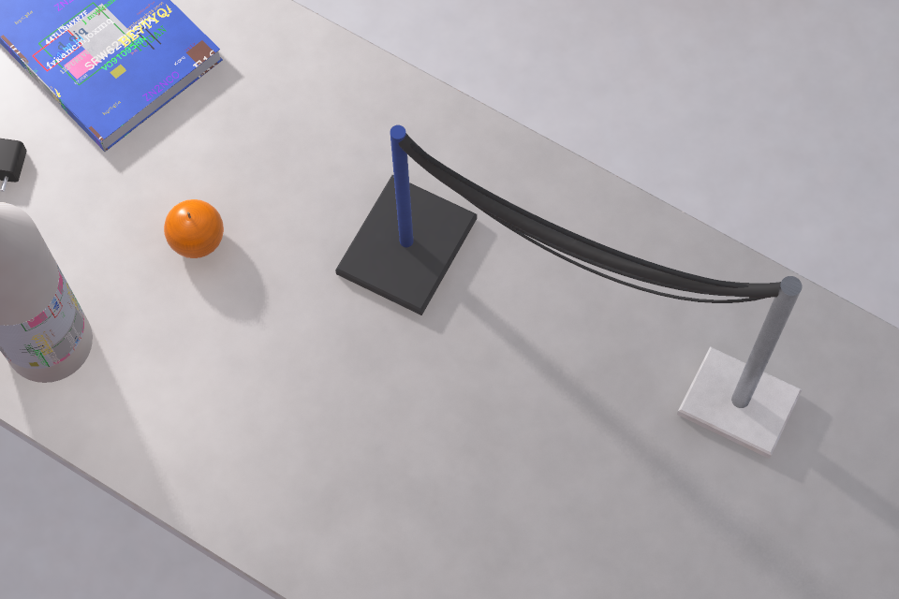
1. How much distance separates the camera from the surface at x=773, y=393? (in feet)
5.6 ft
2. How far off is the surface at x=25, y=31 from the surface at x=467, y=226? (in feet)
1.7 ft
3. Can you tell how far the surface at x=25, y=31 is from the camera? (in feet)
6.1 ft
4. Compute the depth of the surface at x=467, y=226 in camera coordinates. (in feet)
5.8 ft
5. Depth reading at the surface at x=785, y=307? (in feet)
4.8 ft
